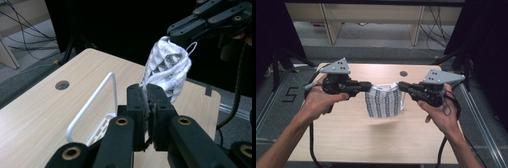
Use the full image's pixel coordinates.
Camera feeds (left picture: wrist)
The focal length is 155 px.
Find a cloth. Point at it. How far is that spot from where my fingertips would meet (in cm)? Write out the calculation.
Where the fingertips would meet: pixel (144, 95), depth ≈ 11.4 cm
Cloth: pixel (169, 68), depth ≈ 14.7 cm
Ahead = object depth − fingertip depth = 14.7 − 11.4 = 3.3 cm
Right of the fingertips ≈ 2.6 cm
Down from the fingertips ≈ -2.4 cm
Distance = √(ahead² + right² + down²) = √(3.3² + 2.6² + (-2.4)²) = 4.8 cm
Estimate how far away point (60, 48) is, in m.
1.552
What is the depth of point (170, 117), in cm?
6.8
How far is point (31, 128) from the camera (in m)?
0.430
